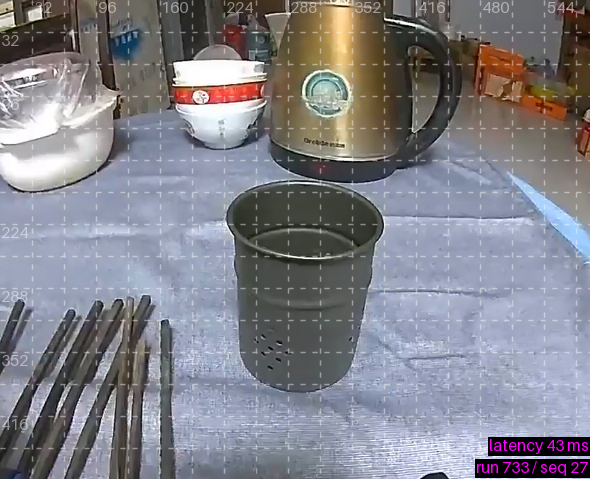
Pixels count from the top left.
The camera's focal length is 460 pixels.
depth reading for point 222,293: 335 mm.
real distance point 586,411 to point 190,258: 330 mm.
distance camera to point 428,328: 313 mm.
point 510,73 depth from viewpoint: 3610 mm.
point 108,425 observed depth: 230 mm.
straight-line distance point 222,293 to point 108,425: 134 mm.
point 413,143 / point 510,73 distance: 3877 mm.
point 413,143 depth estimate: 521 mm.
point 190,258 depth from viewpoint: 370 mm.
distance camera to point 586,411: 253 mm.
